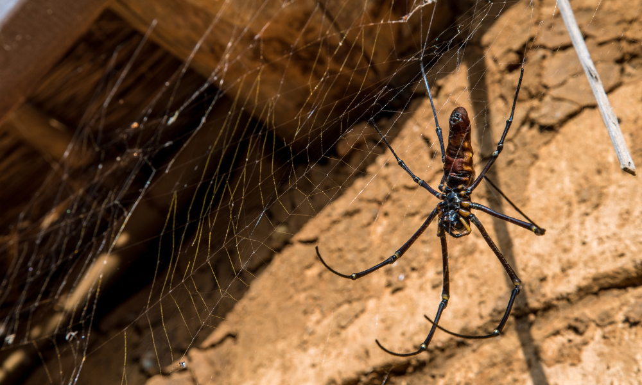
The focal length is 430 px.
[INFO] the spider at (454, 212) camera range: 17cm.
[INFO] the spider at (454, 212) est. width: 9cm.
